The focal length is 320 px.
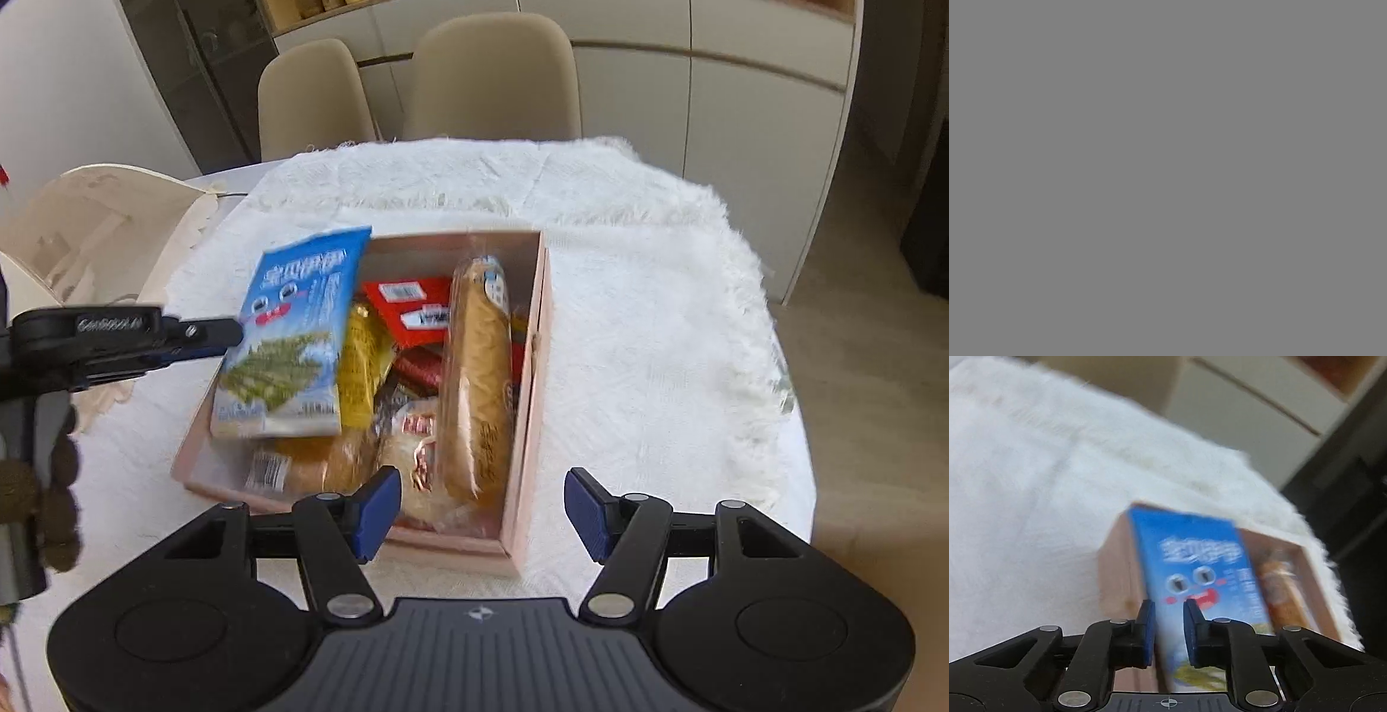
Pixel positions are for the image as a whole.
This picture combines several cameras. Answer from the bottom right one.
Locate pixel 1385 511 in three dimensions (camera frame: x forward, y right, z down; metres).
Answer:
(1.838, 1.515, -0.152)

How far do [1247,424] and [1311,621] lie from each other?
41.99 inches

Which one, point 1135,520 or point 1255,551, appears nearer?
point 1135,520

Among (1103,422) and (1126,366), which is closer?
(1103,422)

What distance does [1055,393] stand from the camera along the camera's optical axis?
1.323 feet

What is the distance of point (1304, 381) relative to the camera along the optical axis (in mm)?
1039

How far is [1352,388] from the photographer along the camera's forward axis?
103.6 cm

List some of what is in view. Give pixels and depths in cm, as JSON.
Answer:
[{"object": "box", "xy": [1120, 572], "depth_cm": 22.0}, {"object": "blue seaweed snack bag", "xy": [1197, 572], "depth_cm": 21.2}]

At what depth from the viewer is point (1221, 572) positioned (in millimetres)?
220

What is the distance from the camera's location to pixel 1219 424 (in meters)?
1.197

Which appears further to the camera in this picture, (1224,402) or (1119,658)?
(1224,402)

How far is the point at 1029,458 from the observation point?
0.995 ft

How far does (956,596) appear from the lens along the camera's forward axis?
18.6cm

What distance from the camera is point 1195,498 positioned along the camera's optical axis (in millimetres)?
396

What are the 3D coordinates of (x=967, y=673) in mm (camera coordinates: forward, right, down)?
(61, -49, 34)

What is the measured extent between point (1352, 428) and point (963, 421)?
121.04 inches

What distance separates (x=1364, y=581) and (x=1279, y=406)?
1487 mm

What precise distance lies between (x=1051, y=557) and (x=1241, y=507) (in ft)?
0.915
